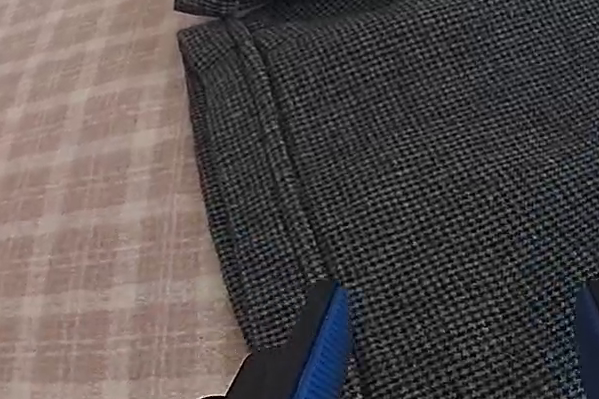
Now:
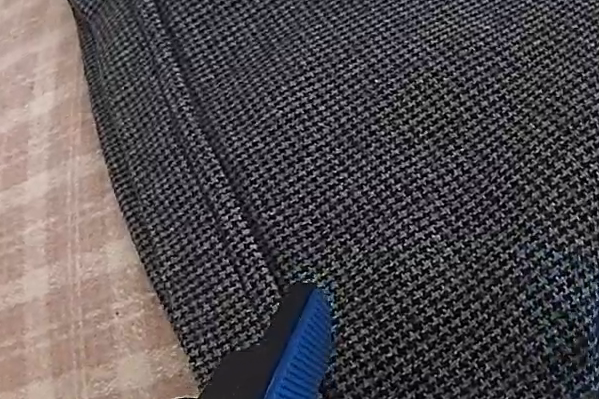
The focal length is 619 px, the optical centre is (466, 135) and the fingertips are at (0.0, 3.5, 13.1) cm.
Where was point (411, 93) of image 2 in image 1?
[481, 207]
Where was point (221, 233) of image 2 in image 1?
[307, 292]
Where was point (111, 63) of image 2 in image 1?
[221, 121]
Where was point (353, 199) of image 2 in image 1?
[422, 286]
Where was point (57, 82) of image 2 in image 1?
[162, 121]
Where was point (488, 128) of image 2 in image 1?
[539, 248]
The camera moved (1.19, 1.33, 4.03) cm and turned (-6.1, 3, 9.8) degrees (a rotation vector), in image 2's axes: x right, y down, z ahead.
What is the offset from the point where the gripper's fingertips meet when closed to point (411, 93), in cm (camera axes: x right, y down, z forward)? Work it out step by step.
Match in image 1: (481, 207)
Lens distortion: small
Corrected for the turn = (481, 207) rotated by (6.1, -3, -9.8) degrees = (455, 140)
Disparity in y = 140 - 93 = 47 px
Pixels from centre = 140 - 135 = 5 px
Depth = (focal length * move down - pixels from centre * move ahead) / disparity = (619 * 1.33 - 5 * 4.03) / 47 = (823.27 - 20.15) / 47 = 803.12 / 47 = 17.1 cm
Right of the camera = (x - centre x) * depth / focal length = (411 - 466) * 17.1 / 619 = -1.5 cm
Down from the camera = (y - centre y) * depth / focal length = (93 - 135) * 17.1 / 619 = -1.2 cm
Offset = (right, down, depth) - fingertips = (-1.5, -1.2, 17.1) - (0.0, 3.5, 13.1) = (-1.5, -4.7, 4.0) cm
Between the fingers? no
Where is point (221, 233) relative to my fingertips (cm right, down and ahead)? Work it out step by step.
Match in image 1: (307, 292)
Lens distortion: too large to triangulate
Estimated depth: about 15.8 cm
Right of the camera: about -6.7 cm
Down from the camera: about 2.7 cm
Offset = (right, down, depth) - fingertips = (-6.7, 2.7, 15.8) - (0.0, 3.5, 13.1) = (-6.7, -0.8, 2.7) cm
Between the fingers? no
